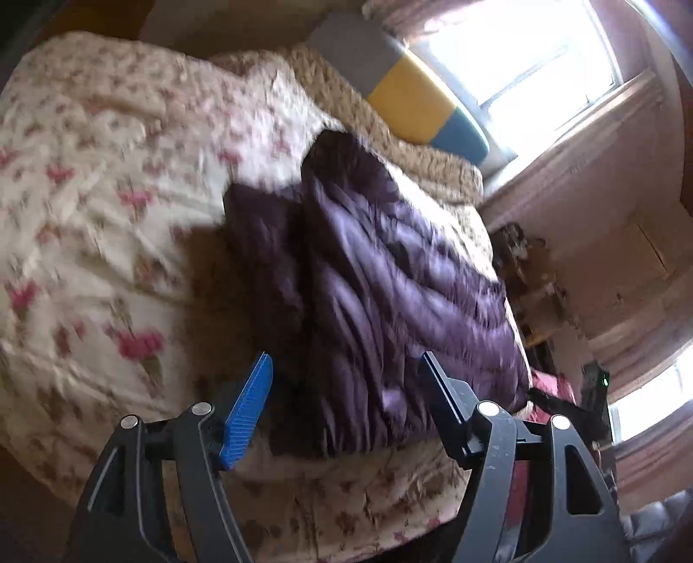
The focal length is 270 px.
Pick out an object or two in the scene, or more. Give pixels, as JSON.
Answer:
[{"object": "bed", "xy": [87, 225]}, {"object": "bright window", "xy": [533, 56]}]

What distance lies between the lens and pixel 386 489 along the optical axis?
0.183 meters

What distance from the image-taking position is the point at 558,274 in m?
2.320

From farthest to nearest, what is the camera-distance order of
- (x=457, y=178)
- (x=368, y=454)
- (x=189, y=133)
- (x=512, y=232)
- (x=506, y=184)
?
(x=512, y=232) → (x=506, y=184) → (x=457, y=178) → (x=189, y=133) → (x=368, y=454)

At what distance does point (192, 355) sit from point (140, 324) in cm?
4.0

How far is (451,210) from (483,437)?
1.334 metres

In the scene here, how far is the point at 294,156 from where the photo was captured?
33.5cm

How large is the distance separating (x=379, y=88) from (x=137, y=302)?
1.122m

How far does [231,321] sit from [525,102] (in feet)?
6.246

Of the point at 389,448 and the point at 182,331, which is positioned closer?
the point at 182,331

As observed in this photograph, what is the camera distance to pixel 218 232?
0.655 feet

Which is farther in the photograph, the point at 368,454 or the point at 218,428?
the point at 368,454

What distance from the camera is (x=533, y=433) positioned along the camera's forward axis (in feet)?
0.217

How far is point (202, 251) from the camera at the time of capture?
0.599 feet

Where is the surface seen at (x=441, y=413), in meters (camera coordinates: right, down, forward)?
(0.033, 0.043, 0.082)

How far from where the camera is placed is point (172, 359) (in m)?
0.134

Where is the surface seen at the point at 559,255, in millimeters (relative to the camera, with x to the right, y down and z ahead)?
(2237, -361, 2160)

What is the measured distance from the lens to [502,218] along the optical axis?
1506 millimetres
